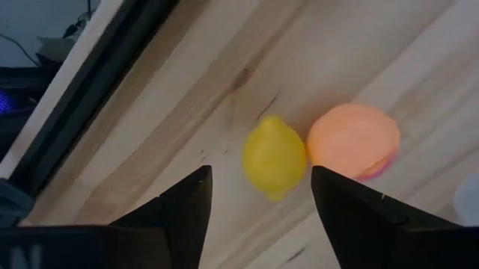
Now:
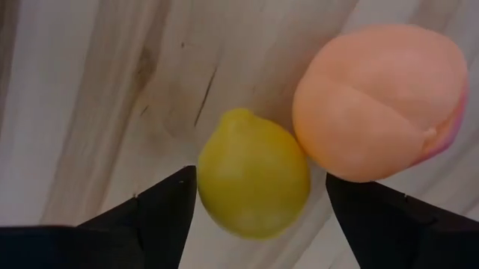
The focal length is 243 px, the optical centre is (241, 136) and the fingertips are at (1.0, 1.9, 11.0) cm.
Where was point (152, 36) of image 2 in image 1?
[252, 63]
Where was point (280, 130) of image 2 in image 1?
[297, 137]
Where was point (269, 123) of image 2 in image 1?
[292, 131]
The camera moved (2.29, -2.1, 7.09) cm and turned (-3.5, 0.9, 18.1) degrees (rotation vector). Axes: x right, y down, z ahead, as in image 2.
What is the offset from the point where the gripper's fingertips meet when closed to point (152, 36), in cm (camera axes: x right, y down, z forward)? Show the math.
Match in image 1: (252, 63)
Lens distortion: small
With the camera's turn undone = (252, 63) rotated by (3.5, -0.9, -18.1) degrees = (222, 48)
Disparity in x = 222 - 152 = 70 px
Pixels from centre = 222 - 241 = -19 px
Depth = (focal length * move right - pixels from centre * move ahead) / disparity = (243 * 2.29 - (-19) * 7.09) / 70 = (556.47 - (-134.71)) / 70 = 691.18 / 70 = 9.9 cm
Right of the camera = (x - centre x) * depth / focal length = (152 - 241) * 9.9 / 243 = -3.6 cm
Down from the camera = (y - centre y) * depth / focal length = (36 - 136) * 9.9 / 243 = -4.1 cm
Offset = (right, down, depth) - fingertips = (-3.6, -4.1, 9.9) - (1.0, 1.9, 11.0) = (-4.6, -6.0, -1.1) cm
Between the fingers? no
